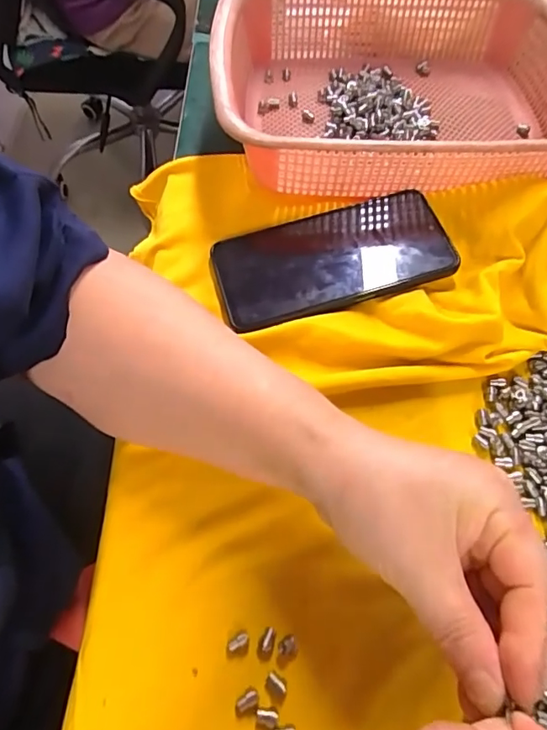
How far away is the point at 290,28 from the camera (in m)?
0.440

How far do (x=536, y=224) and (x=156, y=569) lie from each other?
0.313 m

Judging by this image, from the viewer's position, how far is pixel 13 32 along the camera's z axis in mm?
937

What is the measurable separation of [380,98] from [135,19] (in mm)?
730

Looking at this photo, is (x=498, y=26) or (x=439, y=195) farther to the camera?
(x=498, y=26)

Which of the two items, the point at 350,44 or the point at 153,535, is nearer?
the point at 153,535

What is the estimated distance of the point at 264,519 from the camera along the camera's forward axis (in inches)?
11.27

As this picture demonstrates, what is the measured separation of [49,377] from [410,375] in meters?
0.210

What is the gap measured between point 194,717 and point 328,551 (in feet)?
0.309

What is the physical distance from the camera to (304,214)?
372 millimetres

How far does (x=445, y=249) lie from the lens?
0.337m

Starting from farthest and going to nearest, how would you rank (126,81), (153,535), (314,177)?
(126,81) > (314,177) > (153,535)

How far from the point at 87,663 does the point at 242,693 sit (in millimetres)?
74

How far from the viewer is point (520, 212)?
329 mm

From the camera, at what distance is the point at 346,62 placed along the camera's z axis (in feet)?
1.521

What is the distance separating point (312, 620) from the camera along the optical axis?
0.872ft

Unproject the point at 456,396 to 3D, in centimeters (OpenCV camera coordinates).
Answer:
(11.8, 1.9, 32.5)

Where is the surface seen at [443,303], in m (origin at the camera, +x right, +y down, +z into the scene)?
(0.115, -0.042, 0.335)

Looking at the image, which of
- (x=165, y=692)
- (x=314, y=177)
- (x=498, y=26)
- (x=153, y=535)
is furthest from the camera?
(x=498, y=26)

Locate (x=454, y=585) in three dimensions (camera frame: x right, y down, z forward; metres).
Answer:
(0.068, 0.081, 0.195)

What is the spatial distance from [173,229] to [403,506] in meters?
0.263

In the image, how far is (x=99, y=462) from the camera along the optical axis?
0.470 metres

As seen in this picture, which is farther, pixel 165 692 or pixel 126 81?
pixel 126 81
